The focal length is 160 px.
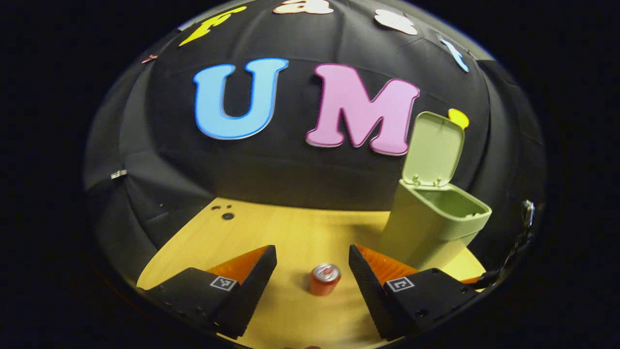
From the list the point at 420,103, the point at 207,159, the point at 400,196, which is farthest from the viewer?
the point at 207,159

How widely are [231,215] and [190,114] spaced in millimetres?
489

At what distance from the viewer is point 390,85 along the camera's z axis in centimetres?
36.2

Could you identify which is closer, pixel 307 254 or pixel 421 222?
pixel 421 222

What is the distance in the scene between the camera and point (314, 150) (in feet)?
1.62

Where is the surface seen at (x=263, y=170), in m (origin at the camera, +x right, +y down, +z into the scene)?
(-0.166, -0.032, 0.536)

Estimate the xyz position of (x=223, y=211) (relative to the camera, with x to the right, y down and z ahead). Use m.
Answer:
(-0.370, 0.160, 0.576)

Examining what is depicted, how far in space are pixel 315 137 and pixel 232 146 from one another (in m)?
0.29

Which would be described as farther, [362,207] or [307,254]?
[362,207]

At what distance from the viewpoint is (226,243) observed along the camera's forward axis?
0.41 m

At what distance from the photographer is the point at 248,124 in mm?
442

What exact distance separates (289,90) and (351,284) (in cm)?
64.3

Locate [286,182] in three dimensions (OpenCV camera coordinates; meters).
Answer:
(-0.088, 0.020, 0.564)

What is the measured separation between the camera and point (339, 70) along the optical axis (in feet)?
1.17

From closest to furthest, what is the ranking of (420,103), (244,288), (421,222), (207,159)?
(244,288), (421,222), (420,103), (207,159)

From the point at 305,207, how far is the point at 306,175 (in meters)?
0.17

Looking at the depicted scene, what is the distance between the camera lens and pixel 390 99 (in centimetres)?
38.6

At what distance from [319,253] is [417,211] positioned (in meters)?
0.32

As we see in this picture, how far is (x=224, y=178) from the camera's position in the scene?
557mm

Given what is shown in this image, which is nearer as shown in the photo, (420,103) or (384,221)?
(420,103)

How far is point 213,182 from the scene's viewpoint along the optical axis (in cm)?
57.1

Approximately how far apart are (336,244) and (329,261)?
8.5 cm

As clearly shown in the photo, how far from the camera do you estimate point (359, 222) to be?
23.01 inches
